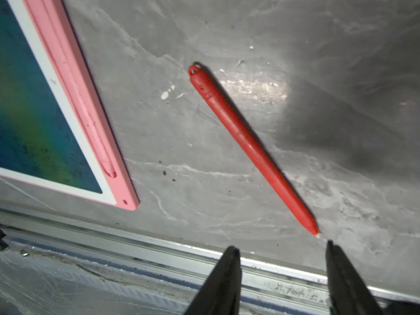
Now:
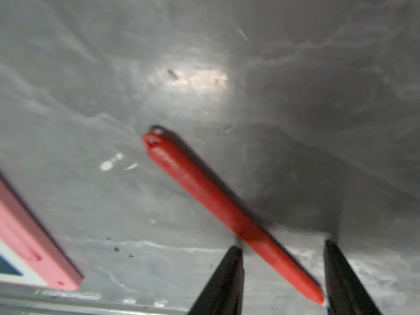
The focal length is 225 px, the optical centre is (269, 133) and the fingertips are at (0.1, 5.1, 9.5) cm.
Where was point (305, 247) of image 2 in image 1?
[298, 173]
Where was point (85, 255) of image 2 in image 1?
[144, 178]
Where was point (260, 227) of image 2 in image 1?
[264, 151]
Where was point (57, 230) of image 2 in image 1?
[129, 153]
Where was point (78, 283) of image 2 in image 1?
[136, 205]
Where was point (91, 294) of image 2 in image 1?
[143, 221]
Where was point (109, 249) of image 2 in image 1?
[160, 172]
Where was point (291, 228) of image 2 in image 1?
[287, 152]
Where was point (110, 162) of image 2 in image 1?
[167, 92]
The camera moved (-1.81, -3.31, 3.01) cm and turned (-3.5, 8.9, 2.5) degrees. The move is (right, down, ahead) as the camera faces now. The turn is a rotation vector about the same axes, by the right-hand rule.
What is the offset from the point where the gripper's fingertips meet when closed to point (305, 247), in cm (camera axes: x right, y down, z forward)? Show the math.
Same point in image 1: (298, 173)
Lens distortion: small
Without the rotation = (298, 173) rotated by (3.5, -8.9, -2.5) degrees = (264, 158)
Shift in y = 158 − 247 = -89 px
Pixels from centre = 158 − 133 = 25 px
Depth = (focal length × move down − pixels from centre × move ahead) ÷ shift = (225 × (-3.31) − 25 × 3.01) ÷ (-89) = (-744.75 − 75.25) ÷ (-89) = -820 ÷ (-89) = 9.2 cm
Right of the camera ≈ 1.4 cm
Down from the camera ≈ 4.4 cm
From the fingertips = (right, down, depth) − fingertips = (1.4, 4.4, 9.2) − (0.1, 5.1, 9.5) = (1.3, -0.7, -0.3) cm
Would the fingertips close on that exact spot? yes
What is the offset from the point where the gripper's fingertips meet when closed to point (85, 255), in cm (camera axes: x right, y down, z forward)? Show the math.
Same point in image 1: (144, 178)
Lens distortion: small
Without the rotation = (144, 178) rotated by (3.5, -8.9, -2.5) degrees = (98, 175)
Shift in y = 175 − 255 = -80 px
Pixels from centre = 175 − 133 = 42 px
Depth = (focal length × move down − pixels from centre × move ahead) ÷ shift = (225 × (-3.31) − 42 × 3.01) ÷ (-80) = (-744.75 − 126.42) ÷ (-80) = -871.17 ÷ (-80) = 10.9 cm
Right of the camera ≈ -9.0 cm
Down from the camera ≈ 5.5 cm
From the fingertips = (right, down, depth) − fingertips = (-9.0, 5.5, 10.9) − (0.1, 5.1, 9.5) = (-9.1, 0.4, 1.4) cm
Would the fingertips close on that exact spot? no
